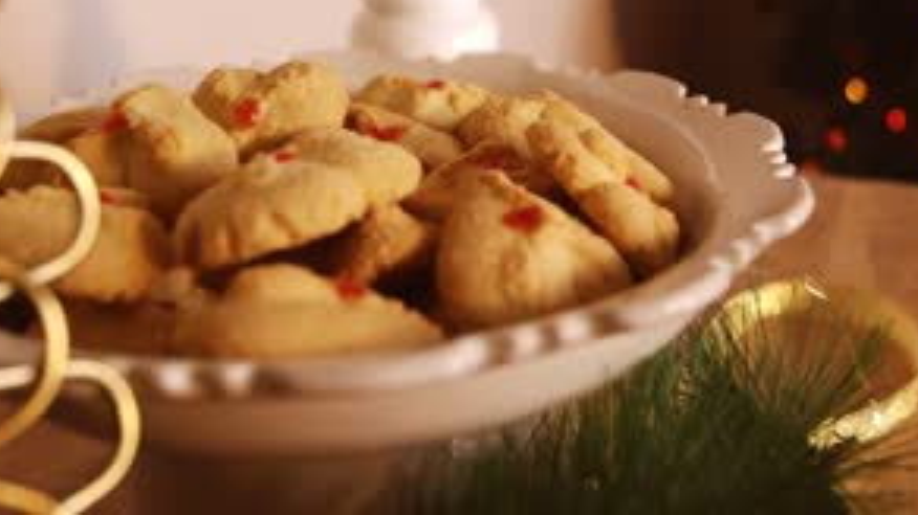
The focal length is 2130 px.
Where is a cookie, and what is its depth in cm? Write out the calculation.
Position in the image: (297, 318)
Endpoints: (177, 318), (438, 328)
Apparent size = sqrt((438 - 177)**2 + (328 - 318)**2) = 261 px
True size ~ 6.7 cm
Depth = focal length * true size / apparent size = 2130 * 6.7 / 261 = 54.7 cm
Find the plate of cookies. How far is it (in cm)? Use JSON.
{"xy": [381, 240], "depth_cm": 59.3}
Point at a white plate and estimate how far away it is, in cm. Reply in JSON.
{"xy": [492, 359], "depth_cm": 53.1}
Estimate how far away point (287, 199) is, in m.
0.58
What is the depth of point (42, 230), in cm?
56.9
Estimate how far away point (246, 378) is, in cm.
51.6
